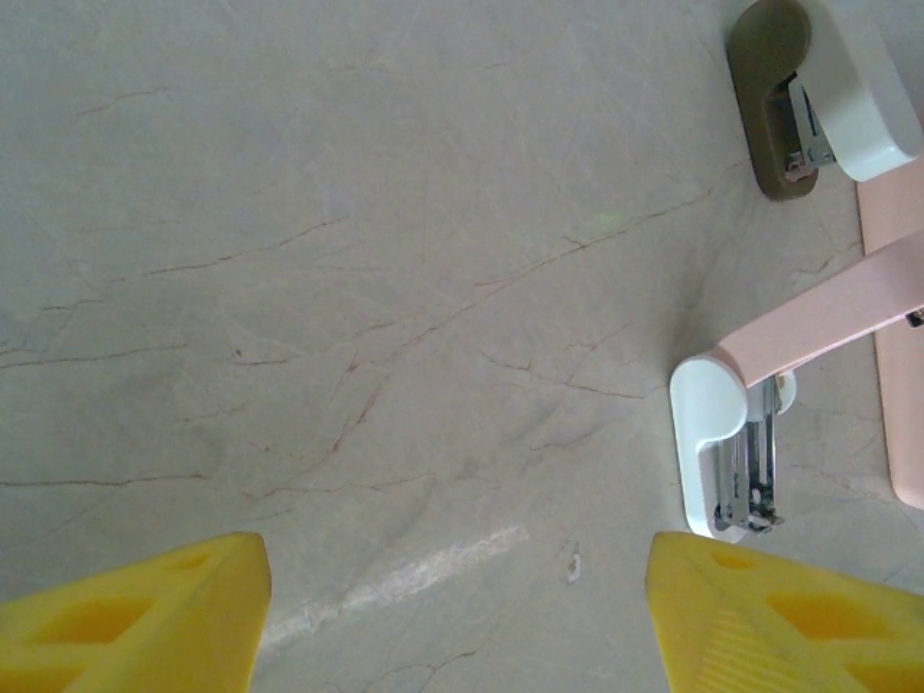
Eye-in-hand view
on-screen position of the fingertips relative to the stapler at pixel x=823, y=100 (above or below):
below
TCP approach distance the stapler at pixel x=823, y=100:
12.4 cm
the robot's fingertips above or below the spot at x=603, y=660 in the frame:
above
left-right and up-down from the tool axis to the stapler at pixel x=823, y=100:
right 11.6 cm / up 6.5 cm
